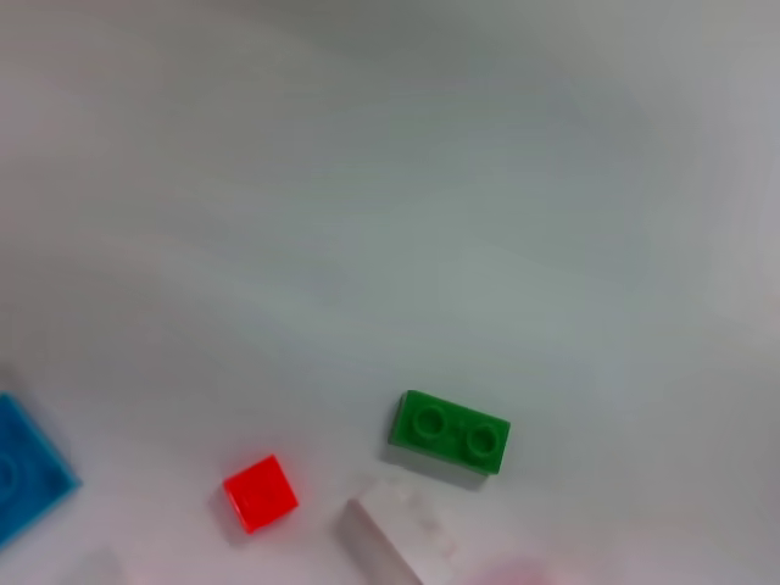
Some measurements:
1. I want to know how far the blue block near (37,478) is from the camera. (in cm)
Looks like 19 centimeters.
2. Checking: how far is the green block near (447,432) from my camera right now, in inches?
Estimated at 8 inches.
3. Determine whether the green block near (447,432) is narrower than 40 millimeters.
yep
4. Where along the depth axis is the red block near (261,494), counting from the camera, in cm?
The red block near (261,494) sits about 20 centimeters away.
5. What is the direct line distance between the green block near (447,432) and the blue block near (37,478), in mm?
Close to 109 millimeters.
